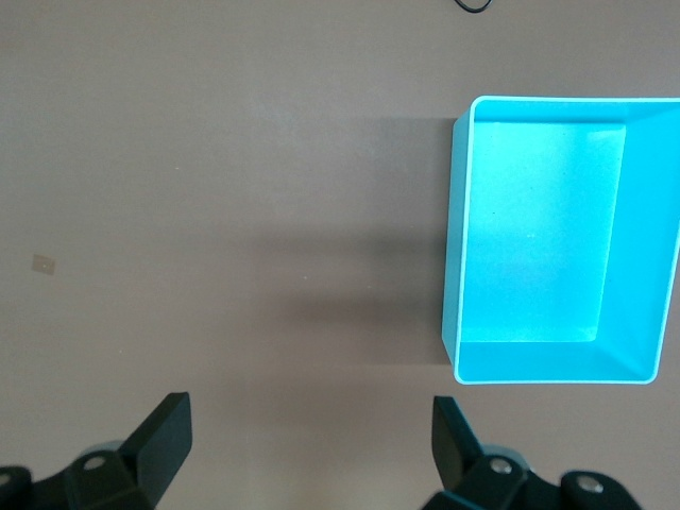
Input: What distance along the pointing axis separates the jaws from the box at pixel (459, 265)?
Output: 29.7 centimeters.
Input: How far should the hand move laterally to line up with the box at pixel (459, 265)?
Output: Right by 14.4 centimeters.
